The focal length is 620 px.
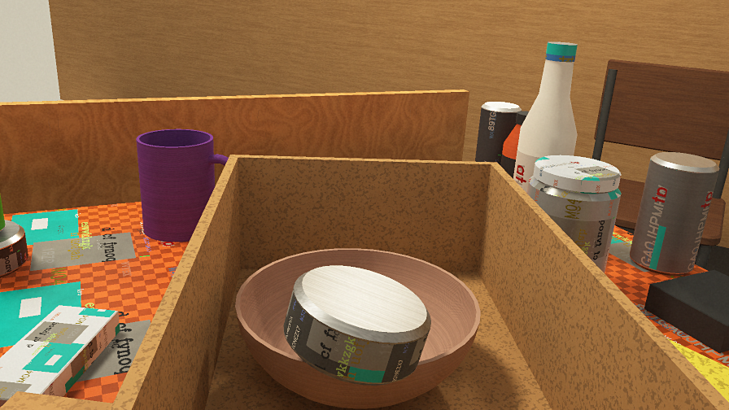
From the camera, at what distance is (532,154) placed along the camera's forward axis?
0.66 meters

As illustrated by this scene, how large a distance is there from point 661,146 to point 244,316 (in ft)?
6.25

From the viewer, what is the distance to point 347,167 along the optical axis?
591 mm

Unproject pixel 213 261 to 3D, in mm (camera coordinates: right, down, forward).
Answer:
(-109, 41, 445)

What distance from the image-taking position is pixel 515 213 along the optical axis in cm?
52.6

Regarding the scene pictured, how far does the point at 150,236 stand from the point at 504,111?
0.46 meters

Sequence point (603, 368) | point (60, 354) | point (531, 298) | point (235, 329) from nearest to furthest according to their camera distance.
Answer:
point (603, 368) < point (60, 354) < point (531, 298) < point (235, 329)

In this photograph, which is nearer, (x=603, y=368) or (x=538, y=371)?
(x=603, y=368)

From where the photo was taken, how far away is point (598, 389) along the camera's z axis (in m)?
0.37

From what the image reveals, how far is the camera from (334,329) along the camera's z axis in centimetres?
33.0

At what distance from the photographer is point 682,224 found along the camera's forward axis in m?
0.64

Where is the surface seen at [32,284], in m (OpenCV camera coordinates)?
(-0.310, 0.074, 0.576)

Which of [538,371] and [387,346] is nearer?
[387,346]

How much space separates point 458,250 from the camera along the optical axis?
631 millimetres

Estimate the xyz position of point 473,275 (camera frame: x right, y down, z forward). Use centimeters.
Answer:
(11.3, 7.2, 63.4)

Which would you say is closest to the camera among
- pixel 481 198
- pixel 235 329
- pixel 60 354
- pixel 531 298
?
pixel 60 354

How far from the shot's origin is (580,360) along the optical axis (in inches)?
15.55

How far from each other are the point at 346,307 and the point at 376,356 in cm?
3.3

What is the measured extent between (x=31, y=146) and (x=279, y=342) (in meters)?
0.56

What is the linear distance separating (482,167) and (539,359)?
0.21m

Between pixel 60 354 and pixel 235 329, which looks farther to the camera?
pixel 235 329

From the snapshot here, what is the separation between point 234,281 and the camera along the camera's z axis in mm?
575

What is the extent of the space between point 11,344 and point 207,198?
0.26 metres
